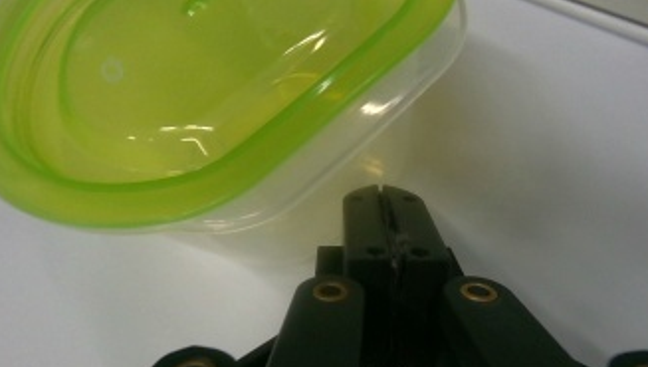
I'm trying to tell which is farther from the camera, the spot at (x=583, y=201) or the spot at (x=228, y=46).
The spot at (x=228, y=46) lies farther out.
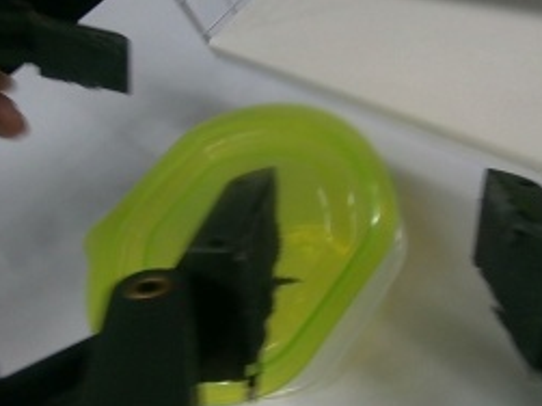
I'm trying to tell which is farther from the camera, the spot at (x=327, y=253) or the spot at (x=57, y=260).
The spot at (x=57, y=260) lies farther out.
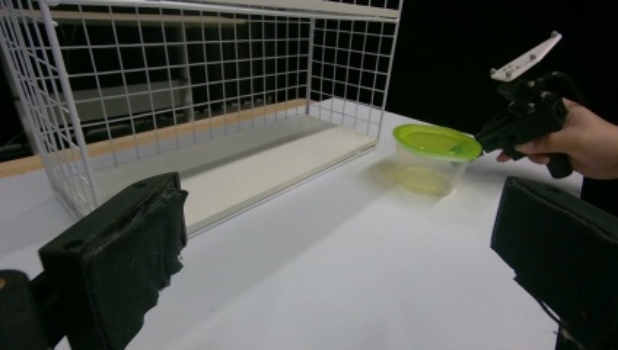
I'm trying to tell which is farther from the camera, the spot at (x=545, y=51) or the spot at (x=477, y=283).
The spot at (x=545, y=51) lies farther out.
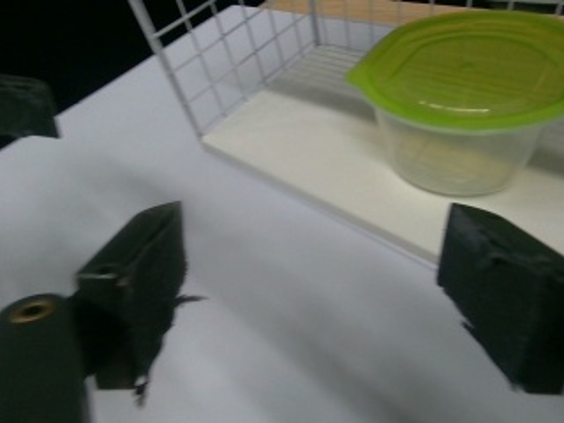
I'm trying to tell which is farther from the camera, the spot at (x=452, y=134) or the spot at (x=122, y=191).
The spot at (x=122, y=191) lies farther out.
